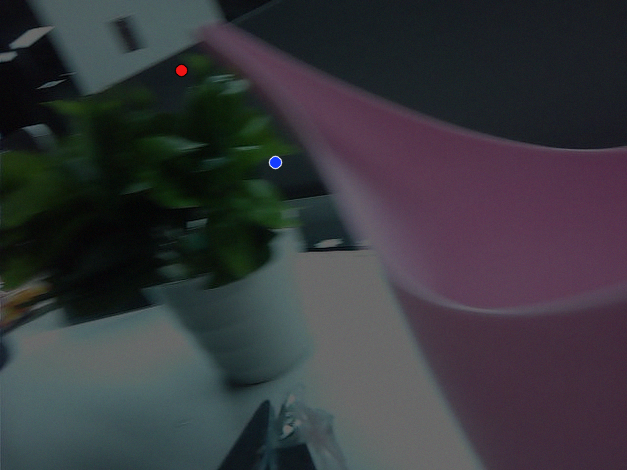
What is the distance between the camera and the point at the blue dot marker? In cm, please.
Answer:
80.6 centimetres.
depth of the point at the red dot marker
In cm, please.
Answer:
81.7 centimetres.
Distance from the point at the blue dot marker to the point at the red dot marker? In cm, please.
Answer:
24.2 centimetres.
